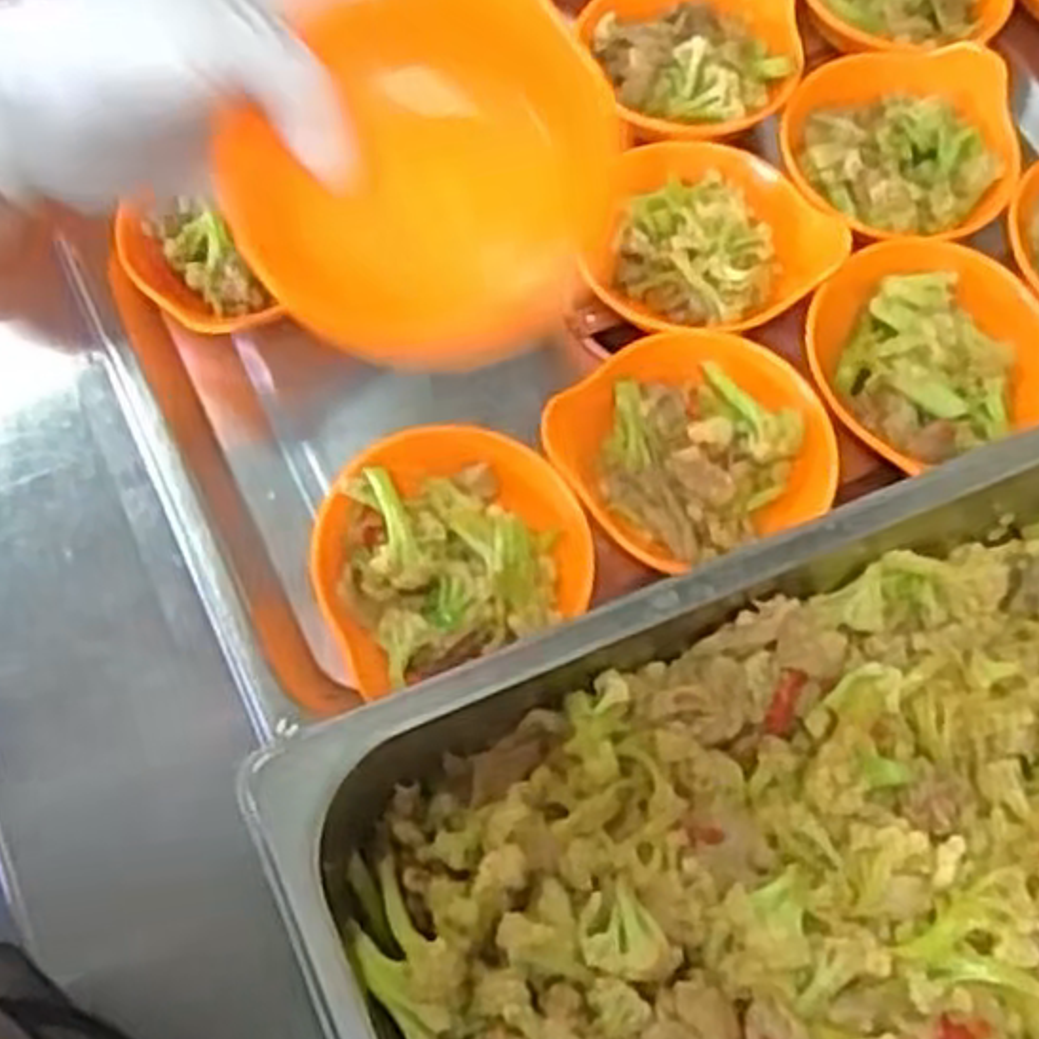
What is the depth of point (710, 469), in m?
0.598
